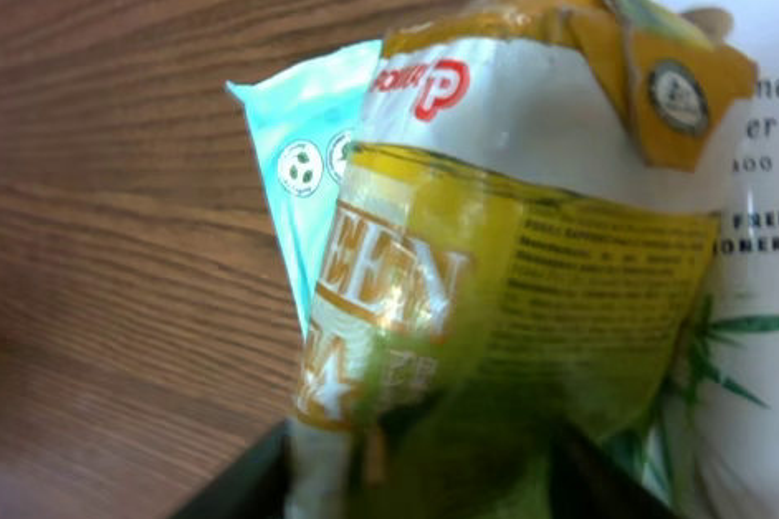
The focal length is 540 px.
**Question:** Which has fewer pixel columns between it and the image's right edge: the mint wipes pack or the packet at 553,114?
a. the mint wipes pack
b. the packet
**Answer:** b

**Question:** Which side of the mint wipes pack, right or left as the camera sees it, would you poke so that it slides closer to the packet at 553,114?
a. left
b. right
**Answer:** a

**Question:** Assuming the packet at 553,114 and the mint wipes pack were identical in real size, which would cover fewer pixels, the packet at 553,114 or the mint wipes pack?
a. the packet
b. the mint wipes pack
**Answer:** b

